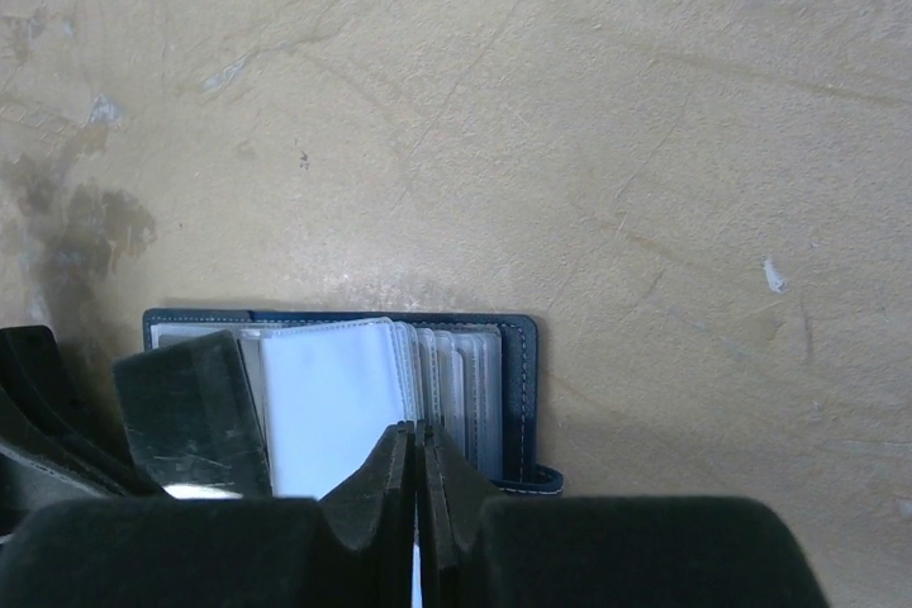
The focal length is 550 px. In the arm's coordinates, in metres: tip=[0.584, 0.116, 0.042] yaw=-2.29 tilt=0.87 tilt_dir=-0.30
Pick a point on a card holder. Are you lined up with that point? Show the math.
Card holder: at (527, 478)
Where the gripper would land if lowered vertically: (452, 429)
Gap right in the picture ~ 0.024 m
Gap up in the picture ~ -0.012 m
Picture right, in the arm's axes = (cos(yaw), sin(yaw)) = (cos(-2.29), sin(-2.29)) = (-0.659, -0.752)
Picture up, in the arm's axes = (-sin(yaw), cos(yaw)) = (0.752, -0.659)
Move = gap right * picture right + gap up * picture up = 0.024 * (-0.659, -0.752) + (-0.012) * (0.752, -0.659) = (-0.025, -0.010) m
Target = tip + move = (0.584, 0.116) + (-0.025, -0.010) = (0.559, 0.106) m
Distance to move = sqrt((-0.025)**2 + (-0.010)**2) = 0.027 m
Lined up (within 0.02 m)? 0.027 >= 0.02, so no
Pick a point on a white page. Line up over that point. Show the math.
White page: at (329, 366)
Where the gripper would land if lowered vertically: (452, 429)
Gap right in the picture ~ -0.036 m
Gap up in the picture ~ 0.019 m
Picture right, in the arm's axes = (cos(yaw), sin(yaw)) = (cos(-2.29), sin(-2.29)) = (-0.659, -0.752)
Picture up, in the arm's axes = (-sin(yaw), cos(yaw)) = (0.752, -0.659)
Move = gap right * picture right + gap up * picture up = -0.036 * (-0.659, -0.752) + 0.019 * (0.752, -0.659) = (0.038, 0.015) m
Target = tip + move = (0.584, 0.116) + (0.038, 0.015) = (0.622, 0.131) m
Distance to move = sqrt(0.038**2 + 0.015**2) = 0.041 m
Lined up before moving (within 0.02 m)? 0.041 >= 0.02, so no
